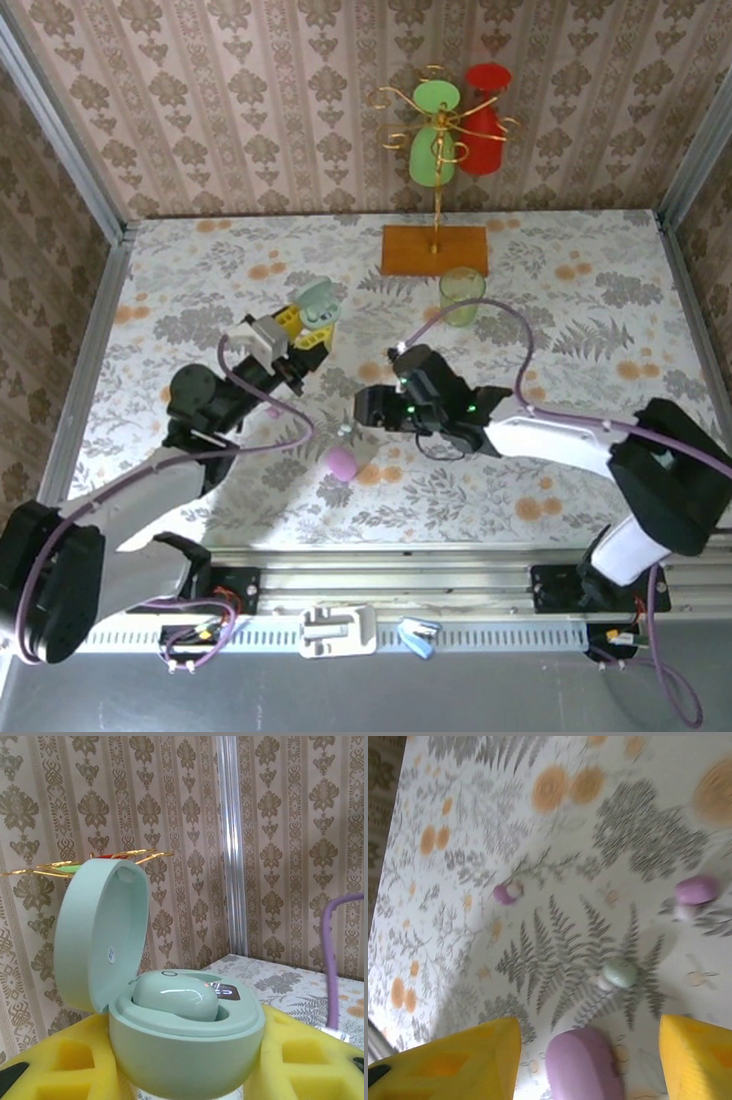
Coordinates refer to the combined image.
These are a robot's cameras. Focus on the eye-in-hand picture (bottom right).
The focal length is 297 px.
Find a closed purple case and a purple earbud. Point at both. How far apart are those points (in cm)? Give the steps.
Closed purple case: at (580, 1066), depth: about 16.8 cm
Purple earbud: at (696, 889), depth: about 15.2 cm
Gap across the image: about 11.6 cm
Depth gap = 16.8 - 15.2 = 1.6 cm
Straight-line distance = sqrt(gap across the image^2 + depth gap^2) = sqrt(11.6^2 + 1.6^2) = 11.7 cm
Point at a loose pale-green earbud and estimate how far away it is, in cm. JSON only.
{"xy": [621, 972], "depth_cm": 17.5}
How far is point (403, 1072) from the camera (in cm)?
6.1
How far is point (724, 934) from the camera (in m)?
0.154
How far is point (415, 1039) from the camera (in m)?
0.346
